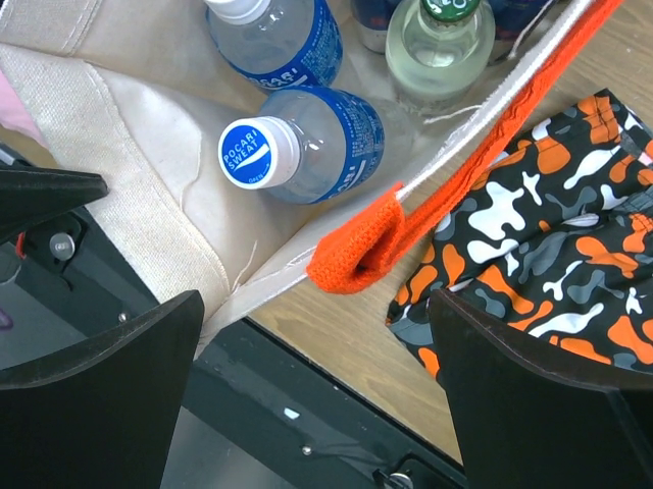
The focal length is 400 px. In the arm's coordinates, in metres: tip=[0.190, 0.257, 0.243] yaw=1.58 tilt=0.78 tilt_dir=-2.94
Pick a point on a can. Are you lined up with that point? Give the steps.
Can: pixel (372, 14)
Where the gripper would land if it went straight down: (368, 241)
Gap right in the image: about 0.011 m
Gap up in the image: about 0.159 m
Image right, in the arm's axes = (cos(yaw), sin(yaw)) = (cos(1.58), sin(1.58)) = (-0.009, 1.000)
Image up, in the arm's axes = (-sin(yaw), cos(yaw)) = (-1.000, -0.009)
Move = gap right * image right + gap up * image up = 0.011 * (-0.009, 1.000) + 0.159 * (-1.000, -0.009) = (-0.159, 0.010) m
Target = tip + move = (0.190, 0.257) + (-0.159, 0.010) = (0.031, 0.267) m
Distance to move = sqrt((-0.159)^2 + 0.010^2) = 0.159 m
Lined up (within 0.02 m)? 0.159 >= 0.02, so no
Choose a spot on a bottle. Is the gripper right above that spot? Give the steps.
Bottle: pixel (316, 142)
Where the gripper would land if it went straight down: (368, 241)
Gap right in the image: about -0.009 m
Gap up in the image: about 0.065 m
Image right, in the arm's axes = (cos(yaw), sin(yaw)) = (cos(1.58), sin(1.58)) = (-0.009, 1.000)
Image up, in the arm's axes = (-sin(yaw), cos(yaw)) = (-1.000, -0.009)
Move = gap right * image right + gap up * image up = -0.009 * (-0.009, 1.000) + 0.065 * (-1.000, -0.009) = (-0.065, -0.010) m
Target = tip + move = (0.190, 0.257) + (-0.065, -0.010) = (0.125, 0.247) m
Distance to move = sqrt((-0.065)^2 + (-0.010)^2) = 0.066 m
Lined up (within 0.02 m)? 0.066 >= 0.02, so no
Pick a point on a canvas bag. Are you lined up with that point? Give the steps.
Canvas bag: pixel (126, 89)
Where the gripper would land if it went straight down: (368, 241)
Gap right in the image: about -0.082 m
Gap up in the image: about 0.085 m
Image right, in the arm's axes = (cos(yaw), sin(yaw)) = (cos(1.58), sin(1.58)) = (-0.009, 1.000)
Image up, in the arm's axes = (-sin(yaw), cos(yaw)) = (-1.000, -0.009)
Move = gap right * image right + gap up * image up = -0.082 * (-0.009, 1.000) + 0.085 * (-1.000, -0.009) = (-0.084, -0.083) m
Target = tip + move = (0.190, 0.257) + (-0.084, -0.083) = (0.106, 0.174) m
Distance to move = sqrt((-0.084)^2 + (-0.083)^2) = 0.118 m
Lined up (within 0.02 m)? 0.118 >= 0.02, so no
